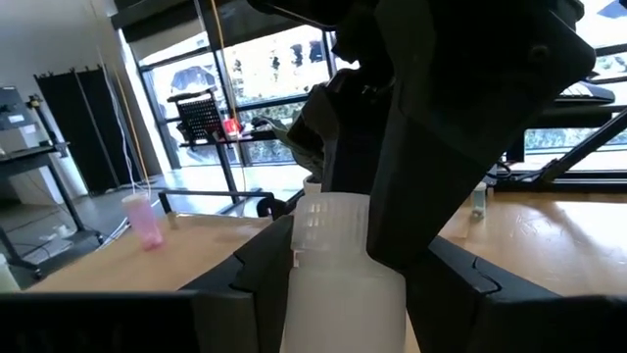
Pixel column 267, row 201 has a depth from the camera of 0.75 m.
The distance from the camera to pixel column 607, row 29 is 2.40 m.
Measured from the camera, pixel column 229, row 231 sits behind pixel column 307, row 294 by 0.28 m.
Relative to the camera, pixel column 137, row 176 sits at a depth of 4.57 m.
The distance between the lens and pixel column 152, row 24 is 4.03 m.
The image puts pixel column 149, row 144 at a depth of 4.64 m.
